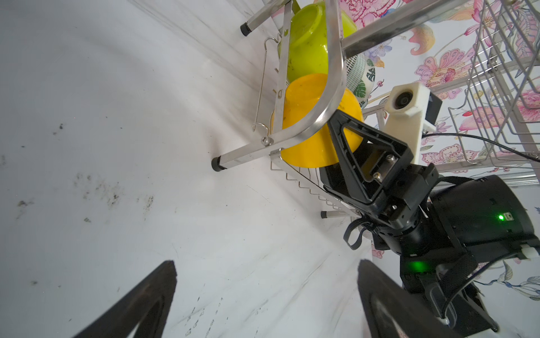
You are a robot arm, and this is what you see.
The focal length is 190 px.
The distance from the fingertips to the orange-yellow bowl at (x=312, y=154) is 5 inches.
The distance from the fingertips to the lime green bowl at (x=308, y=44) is 10 inches.
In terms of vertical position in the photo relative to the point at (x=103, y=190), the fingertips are further down.
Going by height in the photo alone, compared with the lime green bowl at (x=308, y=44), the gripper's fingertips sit lower.
